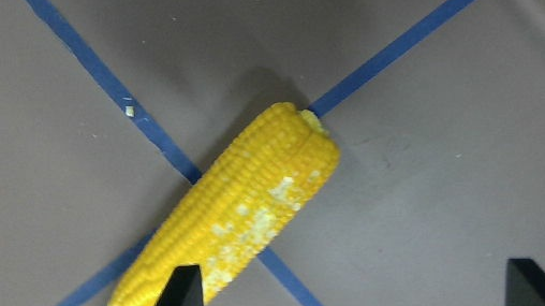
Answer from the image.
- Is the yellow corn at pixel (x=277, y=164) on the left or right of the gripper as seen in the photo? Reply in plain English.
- Relative to my fingers, the yellow corn at pixel (x=277, y=164) is on my left.
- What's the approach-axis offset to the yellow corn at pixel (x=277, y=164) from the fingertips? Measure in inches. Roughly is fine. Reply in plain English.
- Measured along the approach axis, the fingertips are short of the yellow corn at pixel (x=277, y=164) by 4 inches.
